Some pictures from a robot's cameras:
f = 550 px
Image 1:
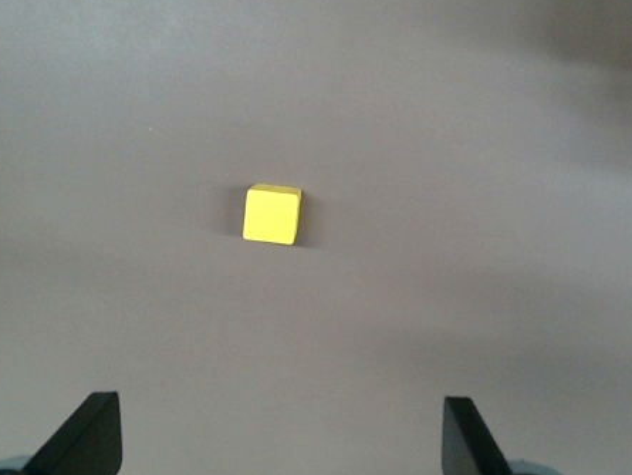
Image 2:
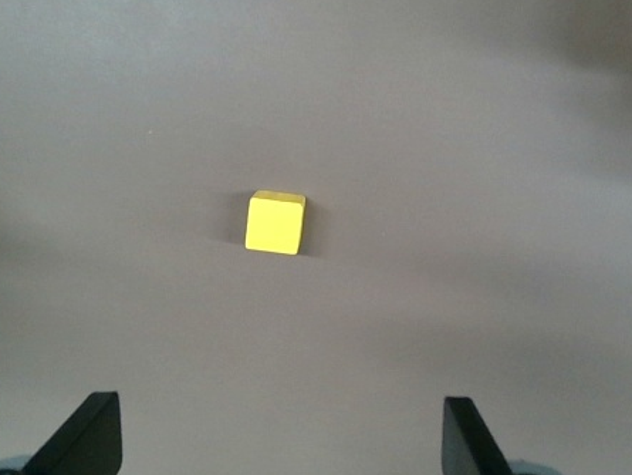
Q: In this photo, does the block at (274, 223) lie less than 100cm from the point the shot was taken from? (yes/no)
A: yes
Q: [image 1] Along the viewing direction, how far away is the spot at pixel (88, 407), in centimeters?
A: The spot at pixel (88, 407) has a depth from the camera of 14.1cm.
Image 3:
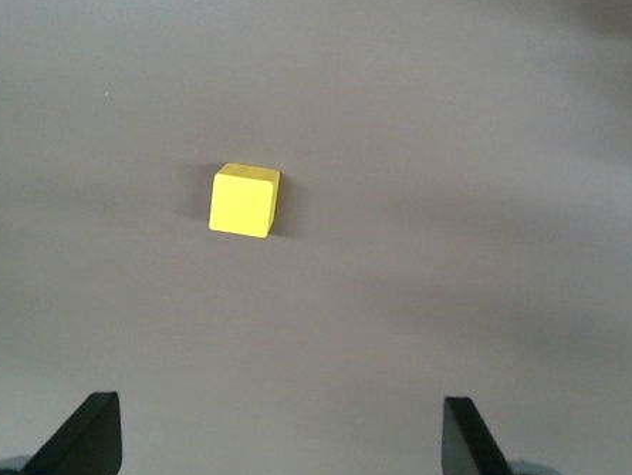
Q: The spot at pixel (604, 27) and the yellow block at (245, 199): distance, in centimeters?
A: The vector from the spot at pixel (604, 27) to the yellow block at (245, 199) has a length of 33.2cm.
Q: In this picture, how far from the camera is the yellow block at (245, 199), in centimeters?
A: The yellow block at (245, 199) appears at a camera distance of 45.6cm.
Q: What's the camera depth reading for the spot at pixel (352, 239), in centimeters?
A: The range from the camera to the spot at pixel (352, 239) is 51.3cm.
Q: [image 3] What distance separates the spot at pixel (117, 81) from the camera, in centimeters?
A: From where the picture was taken, the spot at pixel (117, 81) is about 47.7cm away.
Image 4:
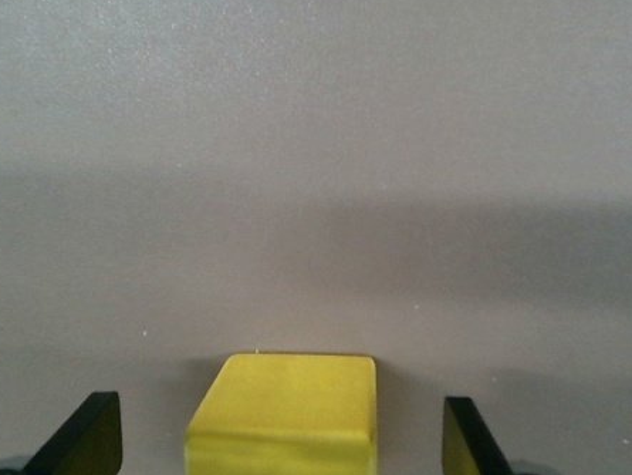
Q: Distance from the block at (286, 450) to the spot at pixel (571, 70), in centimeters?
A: A string stretched from the spot at pixel (571, 70) to the block at (286, 450) would measure 13.5cm.
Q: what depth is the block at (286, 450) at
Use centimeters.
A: Looking through the camera, the block at (286, 450) is about 14.0cm away.
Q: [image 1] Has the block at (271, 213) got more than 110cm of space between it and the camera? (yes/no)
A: no
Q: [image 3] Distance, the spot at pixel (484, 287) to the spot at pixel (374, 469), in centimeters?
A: The spot at pixel (374, 469) lies at a distance from the spot at pixel (484, 287) of about 23.3cm.
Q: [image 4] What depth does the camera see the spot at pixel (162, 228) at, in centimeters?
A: The estimated depth of the spot at pixel (162, 228) from the camera is 18.2cm.
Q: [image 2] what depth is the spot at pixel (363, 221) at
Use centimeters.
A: From the lens, the spot at pixel (363, 221) is about 55.9cm away.
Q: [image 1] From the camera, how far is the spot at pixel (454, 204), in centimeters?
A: In camera coordinates, the spot at pixel (454, 204) has a depth of 57.0cm.
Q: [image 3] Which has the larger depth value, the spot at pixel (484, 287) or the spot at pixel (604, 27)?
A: Between the spot at pixel (484, 287) and the spot at pixel (604, 27), the greater distance from the camera belongs to the spot at pixel (484, 287).
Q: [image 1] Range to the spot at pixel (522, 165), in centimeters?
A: The z-distance from the camera to the spot at pixel (522, 165) is 56.0cm.
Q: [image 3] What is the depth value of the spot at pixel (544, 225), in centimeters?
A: The z-distance from the camera to the spot at pixel (544, 225) is 50.1cm.
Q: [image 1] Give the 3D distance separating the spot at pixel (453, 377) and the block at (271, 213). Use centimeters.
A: The spot at pixel (453, 377) and the block at (271, 213) sit about 27.4cm from each other.
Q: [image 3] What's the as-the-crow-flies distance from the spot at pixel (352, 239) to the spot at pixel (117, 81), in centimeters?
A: As the crow flies, the spot at pixel (352, 239) to the spot at pixel (117, 81) is 25.3cm.
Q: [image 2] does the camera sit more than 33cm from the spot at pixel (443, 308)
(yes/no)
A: yes
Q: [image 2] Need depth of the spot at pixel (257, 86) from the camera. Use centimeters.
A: The depth of the spot at pixel (257, 86) is 53.2cm.
